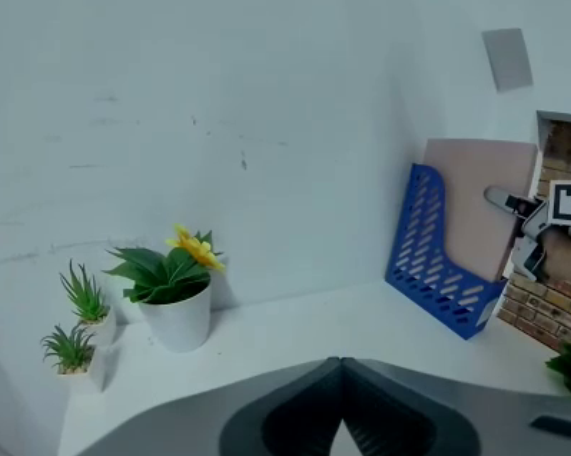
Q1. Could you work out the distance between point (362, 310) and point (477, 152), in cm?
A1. Around 38.8 centimetres, point to point.

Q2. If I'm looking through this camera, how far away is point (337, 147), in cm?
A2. 38.7 centimetres.

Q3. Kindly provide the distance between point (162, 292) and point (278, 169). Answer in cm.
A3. Estimated: 25.0 centimetres.

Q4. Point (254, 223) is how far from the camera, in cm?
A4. 37.5 centimetres, roughly.

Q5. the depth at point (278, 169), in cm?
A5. About 36.4 centimetres.

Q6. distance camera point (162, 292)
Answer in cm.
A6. The depth is 25.7 centimetres.

